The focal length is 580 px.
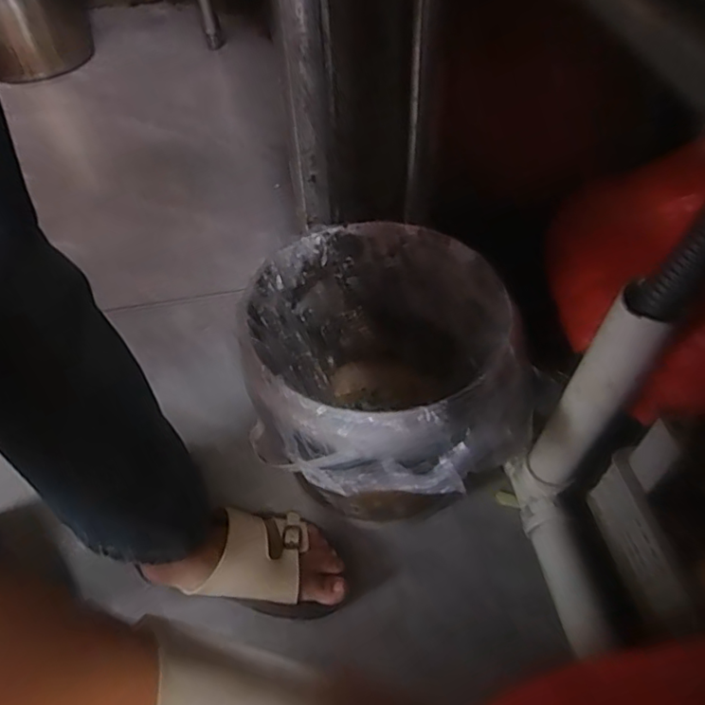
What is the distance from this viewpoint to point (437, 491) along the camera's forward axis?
0.478m

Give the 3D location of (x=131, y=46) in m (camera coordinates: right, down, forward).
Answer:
(-0.658, -0.908, 1.712)

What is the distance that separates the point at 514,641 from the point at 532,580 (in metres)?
0.070

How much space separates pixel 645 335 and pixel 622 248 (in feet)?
0.578

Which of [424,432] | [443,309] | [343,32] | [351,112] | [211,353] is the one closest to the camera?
[424,432]

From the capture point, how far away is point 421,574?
0.629 m

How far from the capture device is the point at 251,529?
0.610 m

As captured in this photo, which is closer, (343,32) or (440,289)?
(343,32)

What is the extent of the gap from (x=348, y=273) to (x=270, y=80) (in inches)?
44.58

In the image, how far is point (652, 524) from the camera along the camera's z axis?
49.3cm

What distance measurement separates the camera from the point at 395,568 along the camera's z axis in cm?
63.9

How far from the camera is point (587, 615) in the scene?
1.875 feet

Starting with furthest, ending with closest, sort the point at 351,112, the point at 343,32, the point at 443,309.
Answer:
1. the point at 443,309
2. the point at 351,112
3. the point at 343,32

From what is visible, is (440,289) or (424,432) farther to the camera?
(440,289)

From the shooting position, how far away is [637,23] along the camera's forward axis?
210mm

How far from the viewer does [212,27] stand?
1.528 m

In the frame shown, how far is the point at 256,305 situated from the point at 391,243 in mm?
183

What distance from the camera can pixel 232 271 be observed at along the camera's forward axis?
38.42 inches

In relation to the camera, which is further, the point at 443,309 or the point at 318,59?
the point at 443,309

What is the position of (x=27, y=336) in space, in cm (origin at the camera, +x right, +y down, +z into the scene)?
(-19.8, -0.9, 35.0)

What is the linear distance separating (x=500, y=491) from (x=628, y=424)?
0.633 ft

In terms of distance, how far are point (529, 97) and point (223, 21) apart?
1.268m

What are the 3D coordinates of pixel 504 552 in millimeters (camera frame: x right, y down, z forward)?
(173, 228, 655)
